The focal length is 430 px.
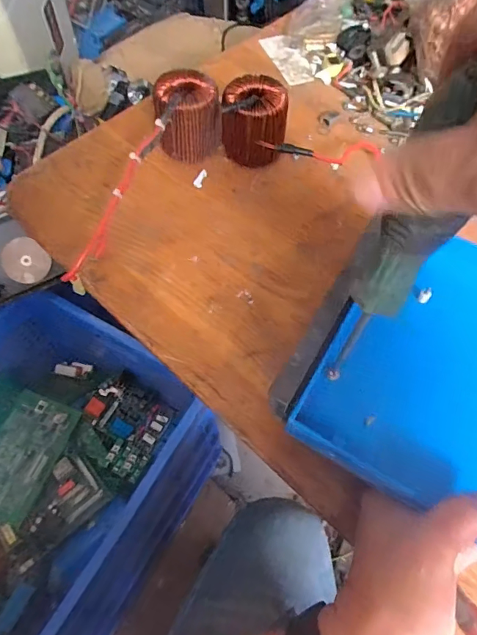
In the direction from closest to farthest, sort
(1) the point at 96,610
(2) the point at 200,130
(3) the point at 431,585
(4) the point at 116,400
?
(3) the point at 431,585, (2) the point at 200,130, (1) the point at 96,610, (4) the point at 116,400

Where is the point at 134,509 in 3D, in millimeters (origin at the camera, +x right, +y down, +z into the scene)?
(-144, 266, 601)

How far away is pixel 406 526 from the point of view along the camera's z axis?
23.0 centimetres

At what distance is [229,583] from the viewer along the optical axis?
47.8cm

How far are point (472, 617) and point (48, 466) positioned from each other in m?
0.72

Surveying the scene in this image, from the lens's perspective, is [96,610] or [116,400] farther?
[116,400]

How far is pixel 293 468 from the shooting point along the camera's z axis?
1.089 ft

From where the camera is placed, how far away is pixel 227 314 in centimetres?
38.7

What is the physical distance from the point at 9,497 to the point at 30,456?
7.1 centimetres

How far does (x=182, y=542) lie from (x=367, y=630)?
78.5 centimetres

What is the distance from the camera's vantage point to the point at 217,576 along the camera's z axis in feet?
1.60

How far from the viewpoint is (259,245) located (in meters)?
0.42

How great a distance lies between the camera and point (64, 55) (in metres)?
1.06

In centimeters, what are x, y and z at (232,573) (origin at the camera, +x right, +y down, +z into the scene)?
(-0.6, 28.8, 48.7)

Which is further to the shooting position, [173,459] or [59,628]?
[173,459]

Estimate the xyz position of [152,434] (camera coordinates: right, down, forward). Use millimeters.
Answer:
(-171, 232, 857)

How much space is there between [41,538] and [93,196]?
2.008ft

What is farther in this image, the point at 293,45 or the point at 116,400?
the point at 116,400

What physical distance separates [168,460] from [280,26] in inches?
25.31

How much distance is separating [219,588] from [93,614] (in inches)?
11.64

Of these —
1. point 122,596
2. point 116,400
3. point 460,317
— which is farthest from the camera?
point 116,400

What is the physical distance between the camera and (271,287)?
1.326 feet

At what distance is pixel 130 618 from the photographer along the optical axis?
809 mm
